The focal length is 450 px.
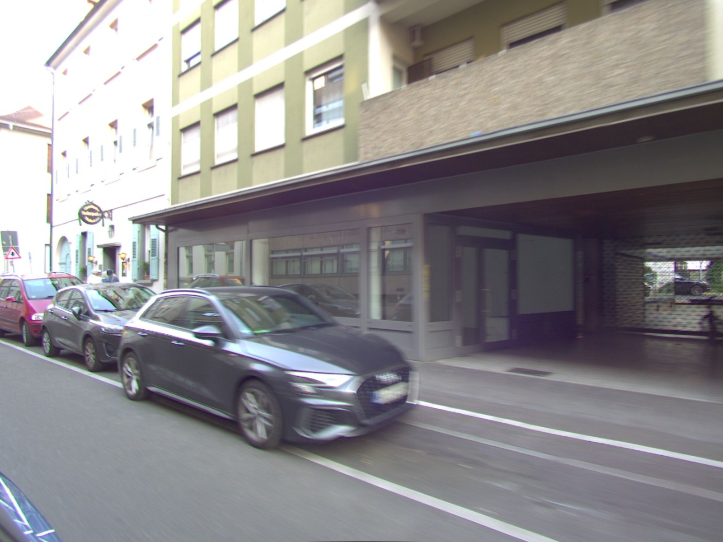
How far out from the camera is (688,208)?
24.6 feet

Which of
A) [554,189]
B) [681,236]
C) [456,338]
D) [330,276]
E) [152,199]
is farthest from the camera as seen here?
[330,276]

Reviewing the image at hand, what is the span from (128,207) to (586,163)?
14.9 m

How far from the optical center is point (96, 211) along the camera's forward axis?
1651 cm

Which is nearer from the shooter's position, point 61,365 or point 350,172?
point 350,172

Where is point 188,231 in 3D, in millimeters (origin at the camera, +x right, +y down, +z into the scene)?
(-4928, -1096, 12895)

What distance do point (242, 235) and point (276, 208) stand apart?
4.72ft

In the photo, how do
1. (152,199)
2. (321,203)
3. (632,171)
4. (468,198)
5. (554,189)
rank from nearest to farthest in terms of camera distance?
(632,171) < (554,189) < (468,198) < (321,203) < (152,199)

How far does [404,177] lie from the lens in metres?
7.62

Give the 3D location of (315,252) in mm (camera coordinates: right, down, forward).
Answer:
(-1738, -682, 17046)

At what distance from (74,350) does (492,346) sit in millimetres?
7797

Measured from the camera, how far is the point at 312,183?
25.9ft

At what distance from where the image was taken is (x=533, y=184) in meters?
6.34

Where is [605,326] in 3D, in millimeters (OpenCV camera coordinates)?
(6725, 1485, 12347)

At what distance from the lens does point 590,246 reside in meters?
12.2

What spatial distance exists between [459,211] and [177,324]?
16.3 ft

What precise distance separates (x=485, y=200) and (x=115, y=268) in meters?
15.6

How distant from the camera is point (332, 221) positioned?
9.01m

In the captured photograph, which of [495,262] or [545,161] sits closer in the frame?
[545,161]

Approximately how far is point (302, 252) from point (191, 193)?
551 centimetres

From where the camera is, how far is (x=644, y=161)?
5.44m

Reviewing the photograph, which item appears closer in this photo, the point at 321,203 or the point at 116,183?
the point at 321,203

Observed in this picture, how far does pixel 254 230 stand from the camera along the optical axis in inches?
423
